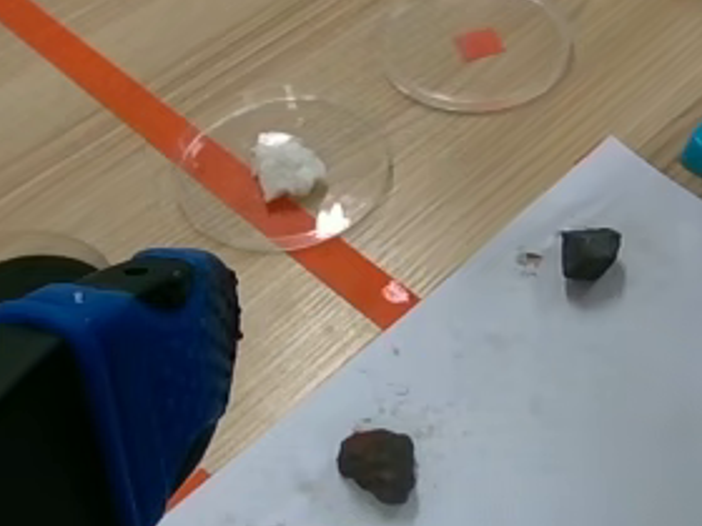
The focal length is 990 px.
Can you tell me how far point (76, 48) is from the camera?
19.63 inches

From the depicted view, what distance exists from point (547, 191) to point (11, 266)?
0.218m

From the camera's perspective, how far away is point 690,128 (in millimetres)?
423

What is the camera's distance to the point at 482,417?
0.343 m

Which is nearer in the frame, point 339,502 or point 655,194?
point 339,502

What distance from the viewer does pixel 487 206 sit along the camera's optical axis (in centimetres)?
40.6

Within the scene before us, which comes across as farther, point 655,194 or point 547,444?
point 655,194

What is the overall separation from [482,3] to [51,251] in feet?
0.778

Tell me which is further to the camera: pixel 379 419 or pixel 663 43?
pixel 663 43

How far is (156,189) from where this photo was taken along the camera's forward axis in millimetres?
432

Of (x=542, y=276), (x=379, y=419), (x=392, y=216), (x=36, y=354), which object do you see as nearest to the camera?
(x=36, y=354)

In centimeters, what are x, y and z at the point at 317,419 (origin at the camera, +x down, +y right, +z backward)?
(5.5, -1.1, -35.0)

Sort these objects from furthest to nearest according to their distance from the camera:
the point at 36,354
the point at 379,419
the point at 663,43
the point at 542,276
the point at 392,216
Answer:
the point at 663,43, the point at 392,216, the point at 542,276, the point at 379,419, the point at 36,354

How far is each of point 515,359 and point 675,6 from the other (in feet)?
0.745

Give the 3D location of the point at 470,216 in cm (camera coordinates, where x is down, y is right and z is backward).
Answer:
(-1.9, 5.0, -40.4)

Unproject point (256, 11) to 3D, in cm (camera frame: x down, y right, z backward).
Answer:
(-12.5, -4.5, -50.4)

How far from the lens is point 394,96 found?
0.455 m

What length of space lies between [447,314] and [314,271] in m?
0.057

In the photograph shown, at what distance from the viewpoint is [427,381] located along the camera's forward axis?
1.165 feet

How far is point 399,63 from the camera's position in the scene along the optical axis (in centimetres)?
46.9

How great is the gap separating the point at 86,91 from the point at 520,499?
284 millimetres

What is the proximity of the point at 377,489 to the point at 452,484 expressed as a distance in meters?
0.027

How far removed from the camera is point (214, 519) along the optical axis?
0.330 m
